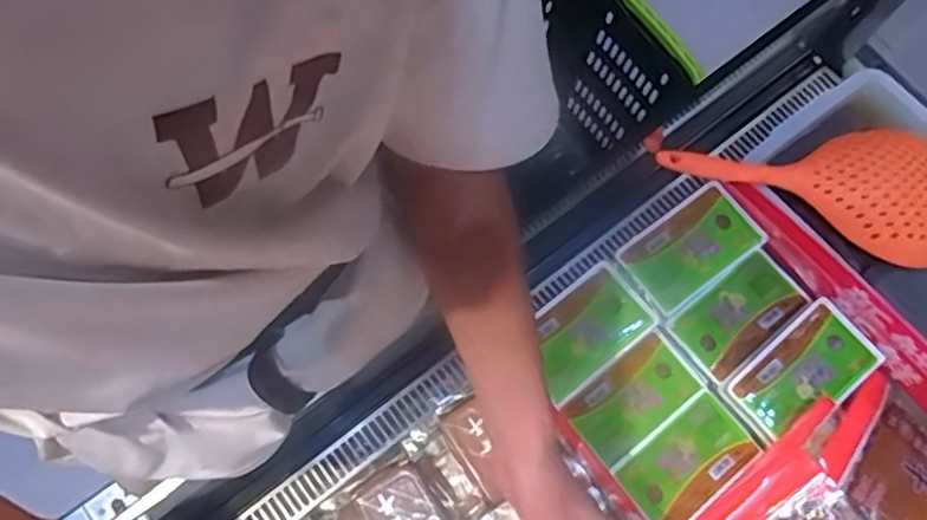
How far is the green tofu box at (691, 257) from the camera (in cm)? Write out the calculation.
Edge pixels: (640, 287), (741, 208)
True span ≈ 14.0 cm
Span in pixels = √((741 - 640)² + (287 - 208)²) = 128 px
Focal length ≈ 720 px
Distance = focal length · true span / span in pixels = 720 · 14.0 / 128 = 78.8 cm
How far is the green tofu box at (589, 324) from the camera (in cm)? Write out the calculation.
Edge pixels: (545, 385), (644, 302)
True span ≈ 13.7 cm
Span in pixels = √((644 - 545)² + (385 - 302)²) = 129 px
Distance = focal length · true span / span in pixels = 720 · 13.7 / 129 = 76.5 cm
